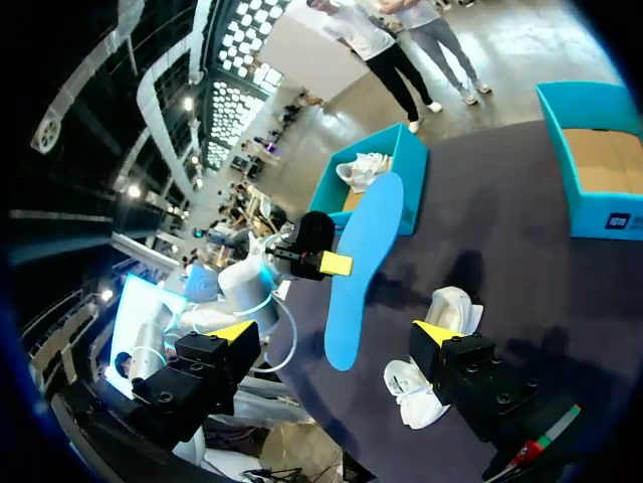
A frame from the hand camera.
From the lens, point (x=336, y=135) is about 3.53 m away.
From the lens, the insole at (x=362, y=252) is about 0.24 m away.
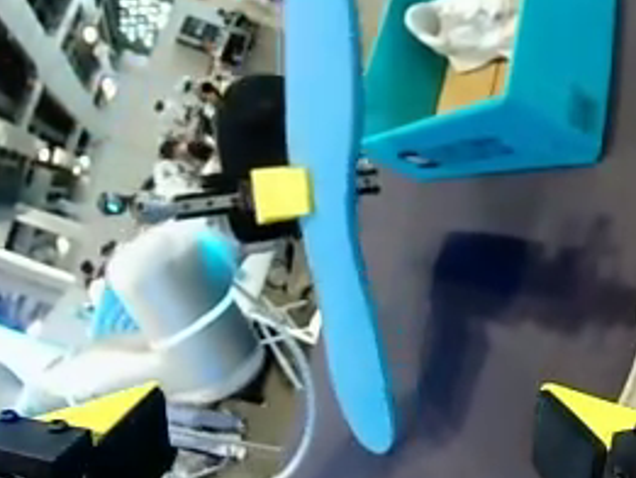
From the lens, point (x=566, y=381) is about 0.43 m away.
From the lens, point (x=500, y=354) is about 0.53 m away.
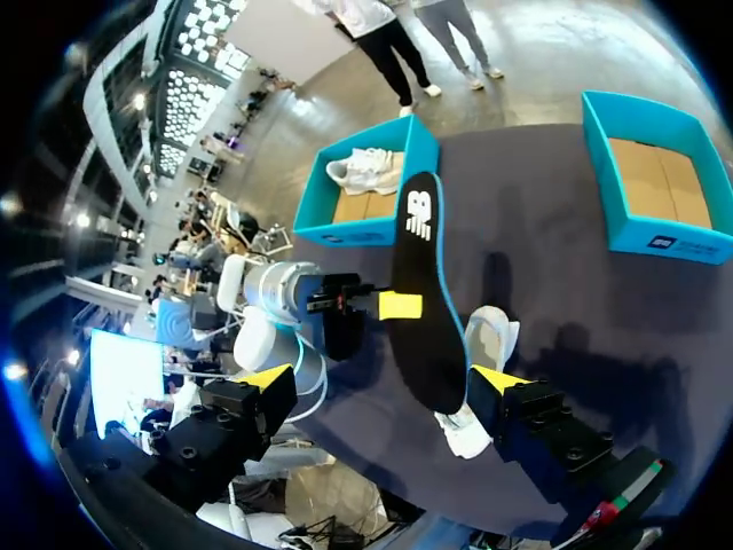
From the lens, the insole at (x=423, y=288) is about 0.22 m away.
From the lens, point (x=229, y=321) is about 2.21 m away.
